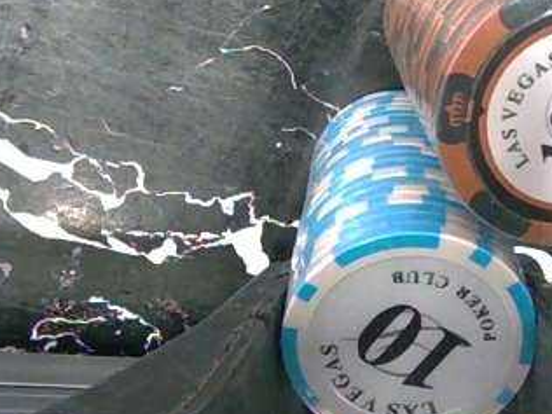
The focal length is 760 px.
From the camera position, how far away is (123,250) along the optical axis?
0.624 feet

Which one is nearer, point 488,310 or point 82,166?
point 488,310

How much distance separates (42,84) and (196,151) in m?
0.035

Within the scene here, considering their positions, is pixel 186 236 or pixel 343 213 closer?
pixel 343 213

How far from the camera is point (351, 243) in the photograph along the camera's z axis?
11.1 centimetres

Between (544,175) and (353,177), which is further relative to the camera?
(353,177)

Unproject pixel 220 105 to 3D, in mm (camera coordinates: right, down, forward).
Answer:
(-11, -23, 173)

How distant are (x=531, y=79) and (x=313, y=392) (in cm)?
5.9

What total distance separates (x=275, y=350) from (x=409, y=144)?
0.047 metres

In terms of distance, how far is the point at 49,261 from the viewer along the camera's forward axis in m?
0.193

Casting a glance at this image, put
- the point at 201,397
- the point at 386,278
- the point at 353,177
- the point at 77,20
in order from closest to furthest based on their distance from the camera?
the point at 201,397
the point at 386,278
the point at 353,177
the point at 77,20

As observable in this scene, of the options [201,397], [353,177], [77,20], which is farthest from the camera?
[77,20]

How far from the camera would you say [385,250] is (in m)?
0.109

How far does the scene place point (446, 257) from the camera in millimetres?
109

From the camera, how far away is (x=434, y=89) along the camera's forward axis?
0.337 ft

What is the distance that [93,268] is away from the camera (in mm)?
193

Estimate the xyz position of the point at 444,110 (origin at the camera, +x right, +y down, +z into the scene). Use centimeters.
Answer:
(2.3, -1.3, 10.0)

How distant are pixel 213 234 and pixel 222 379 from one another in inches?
3.78

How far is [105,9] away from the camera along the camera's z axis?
166 mm

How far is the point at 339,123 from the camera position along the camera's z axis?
6.55 inches

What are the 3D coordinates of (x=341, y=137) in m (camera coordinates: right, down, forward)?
(0.014, -0.014, 0.156)

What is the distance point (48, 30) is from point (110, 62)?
1.4cm
